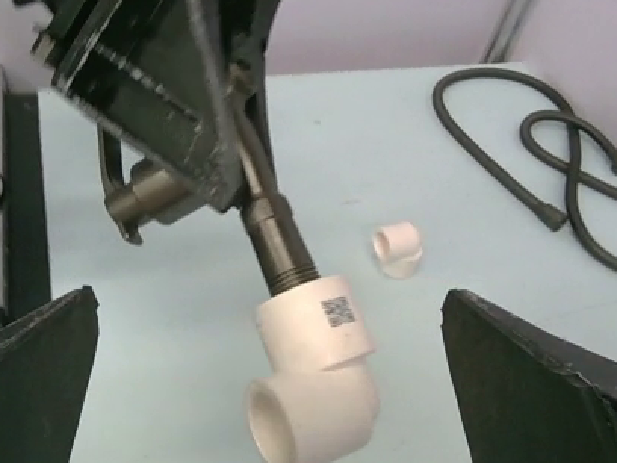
the small white fitting at <396, 242> z-depth = 21.3 inches
the small white fitting at <396, 242> offset from gripper (L/R) = right: 4.5 inches
